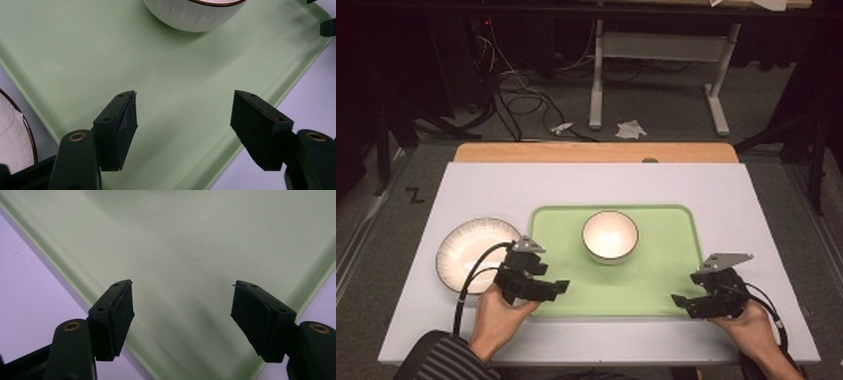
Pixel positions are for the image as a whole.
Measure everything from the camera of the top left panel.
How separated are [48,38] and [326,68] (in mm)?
346

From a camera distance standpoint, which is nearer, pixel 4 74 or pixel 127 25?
pixel 4 74

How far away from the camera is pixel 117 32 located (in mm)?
179

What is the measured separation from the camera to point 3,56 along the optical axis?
5.61 inches

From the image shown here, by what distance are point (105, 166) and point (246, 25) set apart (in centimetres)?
24.0

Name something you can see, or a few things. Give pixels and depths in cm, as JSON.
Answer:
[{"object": "plate", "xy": [13, 131], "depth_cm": 11.7}]

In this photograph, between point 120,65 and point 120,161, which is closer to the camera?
point 120,161

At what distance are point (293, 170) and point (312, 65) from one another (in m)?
0.240

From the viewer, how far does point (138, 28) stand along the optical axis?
18.7 centimetres

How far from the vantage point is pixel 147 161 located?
141mm

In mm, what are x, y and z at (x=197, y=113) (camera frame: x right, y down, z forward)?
(28, 18, 167)

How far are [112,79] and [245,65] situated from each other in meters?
0.152

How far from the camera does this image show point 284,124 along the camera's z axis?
67 millimetres

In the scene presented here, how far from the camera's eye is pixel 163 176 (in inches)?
5.53

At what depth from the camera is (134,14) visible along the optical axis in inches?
7.59

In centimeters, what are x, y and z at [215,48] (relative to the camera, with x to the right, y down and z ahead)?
(5.5, -5.5, 20.2)

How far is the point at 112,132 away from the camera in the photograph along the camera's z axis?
69 mm
